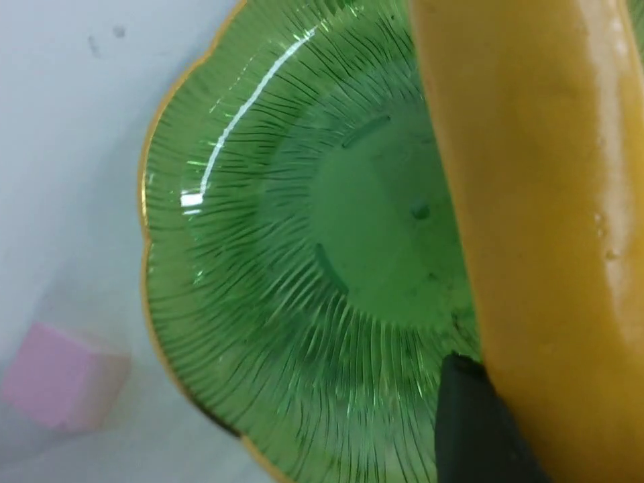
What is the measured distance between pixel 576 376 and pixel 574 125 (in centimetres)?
3.5

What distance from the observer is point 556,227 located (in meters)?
0.084

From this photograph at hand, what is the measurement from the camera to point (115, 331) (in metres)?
0.280

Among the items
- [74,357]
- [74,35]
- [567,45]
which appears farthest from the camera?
[74,35]

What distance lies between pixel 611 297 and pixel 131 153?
26.8 cm

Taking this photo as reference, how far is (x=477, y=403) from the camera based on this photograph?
97mm

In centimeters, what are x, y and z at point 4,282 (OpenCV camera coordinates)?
(-15.7, 2.0, 30.3)

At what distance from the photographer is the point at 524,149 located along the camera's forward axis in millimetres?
85

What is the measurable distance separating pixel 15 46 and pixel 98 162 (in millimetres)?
99

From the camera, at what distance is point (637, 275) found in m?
0.083

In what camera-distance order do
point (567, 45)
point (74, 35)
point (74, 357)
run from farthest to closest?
point (74, 35), point (74, 357), point (567, 45)

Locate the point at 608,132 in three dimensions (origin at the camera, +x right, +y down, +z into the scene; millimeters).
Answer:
(39, -15, 82)

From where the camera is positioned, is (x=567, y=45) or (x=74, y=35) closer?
(x=567, y=45)

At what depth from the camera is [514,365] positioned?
9.3cm

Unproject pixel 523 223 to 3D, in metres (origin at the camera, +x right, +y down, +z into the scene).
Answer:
(0.029, -0.003, 0.087)

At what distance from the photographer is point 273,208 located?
11.08 inches

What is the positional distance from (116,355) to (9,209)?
0.109 m

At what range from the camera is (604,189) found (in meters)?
0.082

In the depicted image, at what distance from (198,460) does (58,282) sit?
0.113 meters

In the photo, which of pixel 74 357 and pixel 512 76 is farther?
pixel 74 357

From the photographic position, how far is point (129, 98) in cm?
31.9

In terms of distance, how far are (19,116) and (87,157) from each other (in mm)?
53
